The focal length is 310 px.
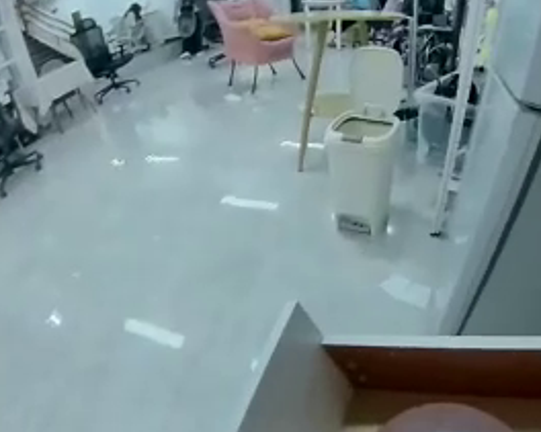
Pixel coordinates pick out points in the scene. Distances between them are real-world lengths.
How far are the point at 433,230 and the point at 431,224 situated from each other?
7.2cm

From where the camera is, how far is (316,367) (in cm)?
27.6

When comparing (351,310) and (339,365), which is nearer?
(339,365)

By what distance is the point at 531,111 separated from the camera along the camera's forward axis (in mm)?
310

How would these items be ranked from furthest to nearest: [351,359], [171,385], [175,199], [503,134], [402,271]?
[175,199], [402,271], [171,385], [503,134], [351,359]

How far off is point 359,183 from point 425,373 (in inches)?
33.40

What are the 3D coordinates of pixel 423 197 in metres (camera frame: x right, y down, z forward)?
(0.676, -0.111, 1.317)

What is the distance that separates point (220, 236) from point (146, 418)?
761mm

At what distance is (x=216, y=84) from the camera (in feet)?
11.518

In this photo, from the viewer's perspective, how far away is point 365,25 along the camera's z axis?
4063mm

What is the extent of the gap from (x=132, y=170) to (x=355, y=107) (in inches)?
61.95

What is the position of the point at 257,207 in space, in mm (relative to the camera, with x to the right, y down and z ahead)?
(-60, -37, 1483)

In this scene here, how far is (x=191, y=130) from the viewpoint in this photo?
8.171 feet

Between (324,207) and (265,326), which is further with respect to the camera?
(324,207)

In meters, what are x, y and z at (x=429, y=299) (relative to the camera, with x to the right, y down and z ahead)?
(0.504, 0.258, 0.882)

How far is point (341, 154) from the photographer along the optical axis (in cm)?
98.9

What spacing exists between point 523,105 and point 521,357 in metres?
0.321

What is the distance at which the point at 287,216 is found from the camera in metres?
1.385

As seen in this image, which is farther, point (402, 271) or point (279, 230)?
point (279, 230)

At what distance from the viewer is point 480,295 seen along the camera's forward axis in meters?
0.517

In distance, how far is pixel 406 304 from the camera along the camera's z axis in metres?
0.891

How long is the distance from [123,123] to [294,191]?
2316 millimetres

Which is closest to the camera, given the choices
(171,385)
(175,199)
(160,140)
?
(171,385)
